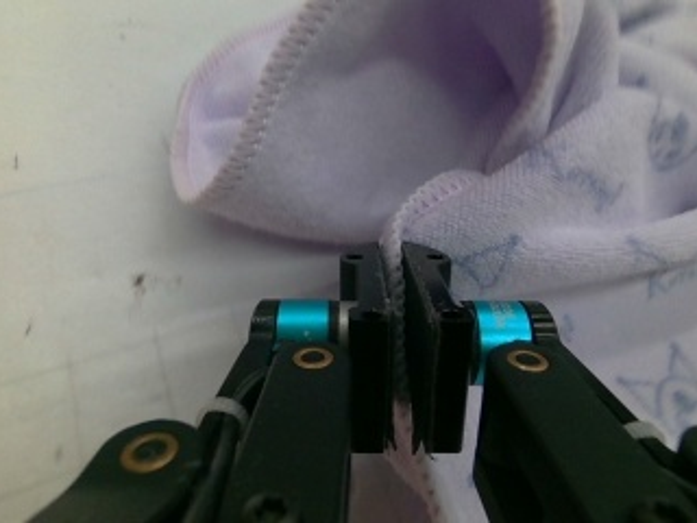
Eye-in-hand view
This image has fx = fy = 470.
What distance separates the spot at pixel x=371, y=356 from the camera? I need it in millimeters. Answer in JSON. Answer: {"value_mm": 77}
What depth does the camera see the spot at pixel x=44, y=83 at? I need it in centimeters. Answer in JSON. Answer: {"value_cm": 15.9}
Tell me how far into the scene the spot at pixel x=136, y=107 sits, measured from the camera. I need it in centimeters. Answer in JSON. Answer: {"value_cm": 16.1}
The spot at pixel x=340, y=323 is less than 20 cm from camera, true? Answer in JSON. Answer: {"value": true}
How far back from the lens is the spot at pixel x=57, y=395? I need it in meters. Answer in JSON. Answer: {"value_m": 0.106}
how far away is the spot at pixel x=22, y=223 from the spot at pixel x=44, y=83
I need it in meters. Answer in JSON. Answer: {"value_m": 0.061}
